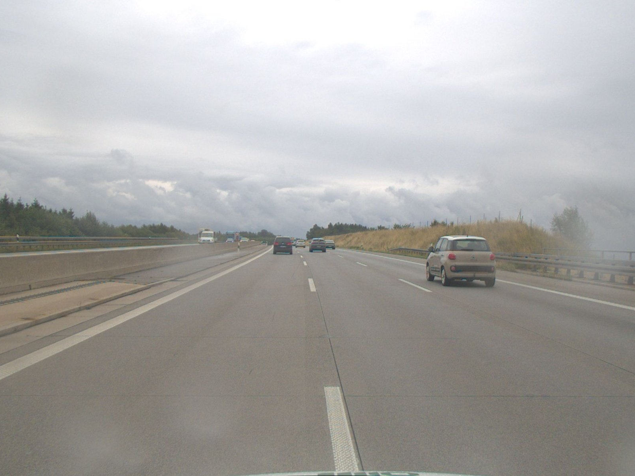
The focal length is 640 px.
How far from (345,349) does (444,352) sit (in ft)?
4.51

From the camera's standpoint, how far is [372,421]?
548 cm

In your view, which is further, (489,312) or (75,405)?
(489,312)

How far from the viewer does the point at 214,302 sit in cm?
1553

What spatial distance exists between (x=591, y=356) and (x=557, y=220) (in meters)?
57.1

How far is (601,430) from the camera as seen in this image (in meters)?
5.15

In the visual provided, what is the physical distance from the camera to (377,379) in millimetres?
7127

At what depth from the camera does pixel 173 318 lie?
12.3 meters

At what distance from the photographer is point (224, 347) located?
9.16 m

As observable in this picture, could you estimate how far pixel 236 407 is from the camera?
5.91m

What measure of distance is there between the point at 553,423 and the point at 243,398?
283cm

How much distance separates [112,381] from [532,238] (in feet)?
166

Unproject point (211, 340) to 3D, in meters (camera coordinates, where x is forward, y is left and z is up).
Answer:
(9.72, 1.59, -1.47)

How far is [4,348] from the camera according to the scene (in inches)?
353

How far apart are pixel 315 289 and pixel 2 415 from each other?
14.0 m

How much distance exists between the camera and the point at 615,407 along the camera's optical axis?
234 inches

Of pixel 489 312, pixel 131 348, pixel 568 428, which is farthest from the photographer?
pixel 489 312

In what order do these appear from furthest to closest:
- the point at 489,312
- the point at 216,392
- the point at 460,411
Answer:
the point at 489,312 > the point at 216,392 > the point at 460,411

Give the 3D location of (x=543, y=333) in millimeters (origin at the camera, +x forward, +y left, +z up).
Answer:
(10748, -3823, -1531)

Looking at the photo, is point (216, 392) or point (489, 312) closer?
point (216, 392)

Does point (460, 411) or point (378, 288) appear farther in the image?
point (378, 288)

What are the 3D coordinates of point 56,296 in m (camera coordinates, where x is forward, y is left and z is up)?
(15.17, 6.09, -1.29)

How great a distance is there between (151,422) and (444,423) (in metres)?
2.48
